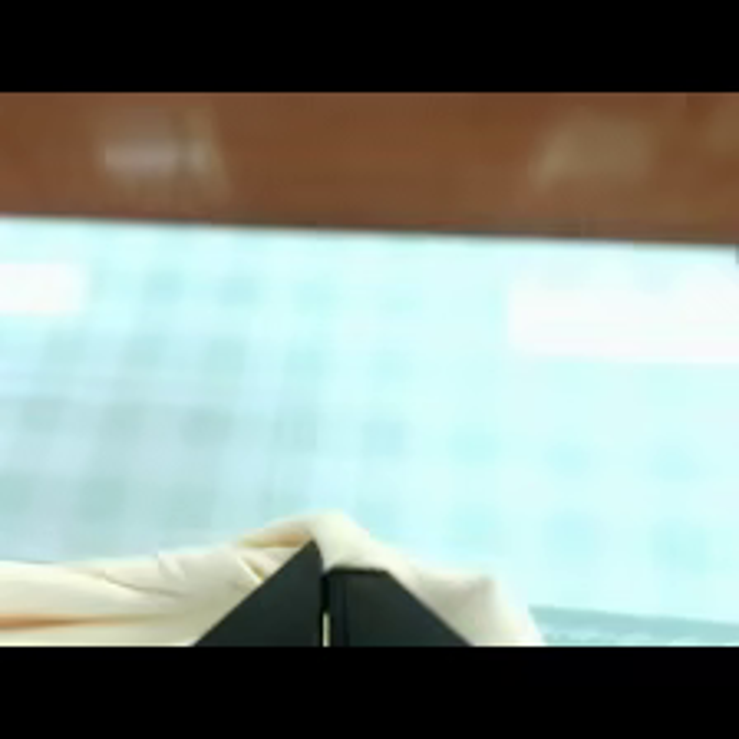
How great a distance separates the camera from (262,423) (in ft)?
2.212

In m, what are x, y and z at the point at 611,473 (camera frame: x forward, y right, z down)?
(0.626, 0.241, 0.052)

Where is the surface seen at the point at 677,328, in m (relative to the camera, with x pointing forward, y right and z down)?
(0.685, 0.323, -0.075)

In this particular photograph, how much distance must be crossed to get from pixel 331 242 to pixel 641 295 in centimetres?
30.2

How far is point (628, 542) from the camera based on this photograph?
0.596 metres

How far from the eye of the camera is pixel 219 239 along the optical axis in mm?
782

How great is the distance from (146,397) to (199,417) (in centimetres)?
5.6

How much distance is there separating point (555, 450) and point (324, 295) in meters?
0.264

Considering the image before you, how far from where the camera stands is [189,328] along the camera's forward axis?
2.402 feet

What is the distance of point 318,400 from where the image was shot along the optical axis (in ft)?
2.241

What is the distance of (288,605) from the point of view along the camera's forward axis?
148mm

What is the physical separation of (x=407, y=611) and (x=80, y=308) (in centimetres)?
67.2

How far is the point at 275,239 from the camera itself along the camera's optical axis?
0.777m

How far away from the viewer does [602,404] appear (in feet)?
2.158

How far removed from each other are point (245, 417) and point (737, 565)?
1.353 feet

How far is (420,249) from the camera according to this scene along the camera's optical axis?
75.5 cm

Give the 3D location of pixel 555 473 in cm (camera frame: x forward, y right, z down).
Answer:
(63.1, 19.6, 5.2)

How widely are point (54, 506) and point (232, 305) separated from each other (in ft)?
0.825
